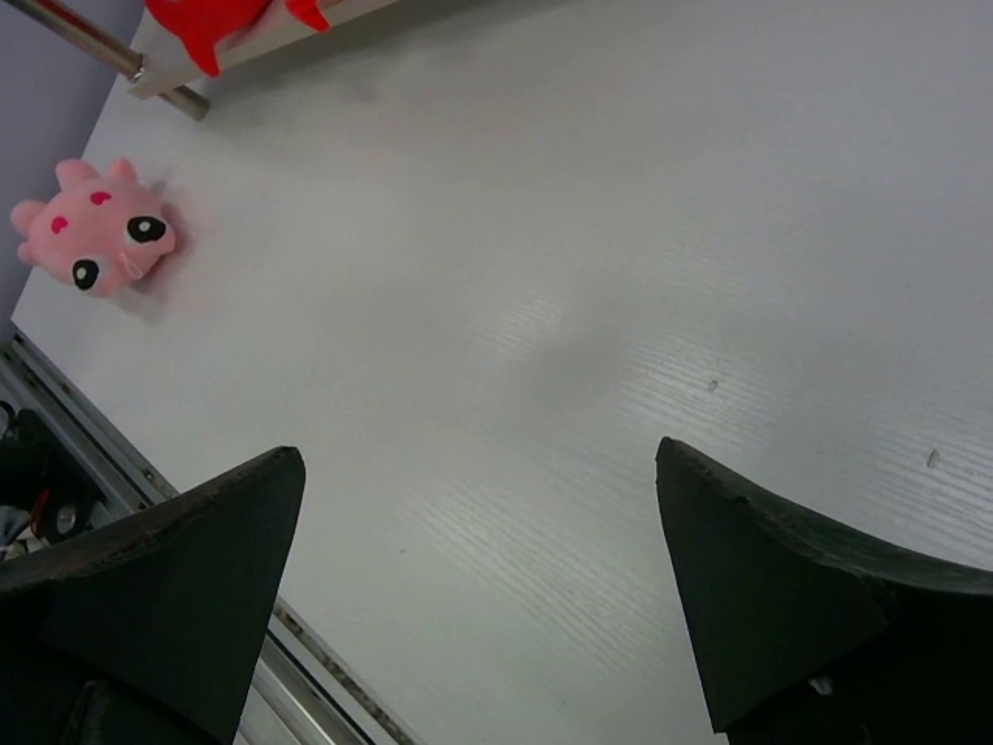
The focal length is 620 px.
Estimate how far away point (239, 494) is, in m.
0.112
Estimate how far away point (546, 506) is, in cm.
32.3
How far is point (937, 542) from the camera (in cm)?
23.5
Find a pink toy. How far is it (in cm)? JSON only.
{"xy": [101, 232], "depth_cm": 53.1}
